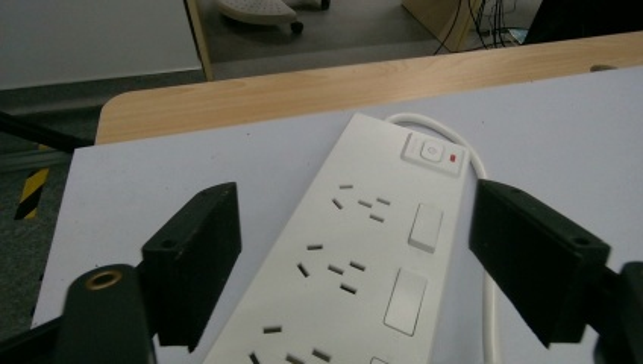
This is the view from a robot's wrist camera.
Q1. Can you tell how far the switch block at pixel (432, 153) is from the camera? Use centimetres. A rough figure will do. Write numbers in words.
A1. Twenty-one centimetres.

Q2. What's the distance to the power strip at pixel (357, 257) from the camera position? Use centimetres. A rough figure will do. Write numbers in words.
A2. Seventeen centimetres.

Q3. Please tell me whether the point at (287, 29) or the point at (37, 111) is farther from the camera.
A3. The point at (287, 29).

Q4. Could you tell me how far apart the power strip at pixel (357, 257) and the point at (287, 29) really are? Use centimetres. A rough figure will do. Write numbers in words.
A4. One hundred sixty-nine centimetres.

Q5. So how far away from us is the point at (311, 235) in this picture? Use centimetres. A rough figure will do. Write numbers in words.
A5. Seventeen centimetres.

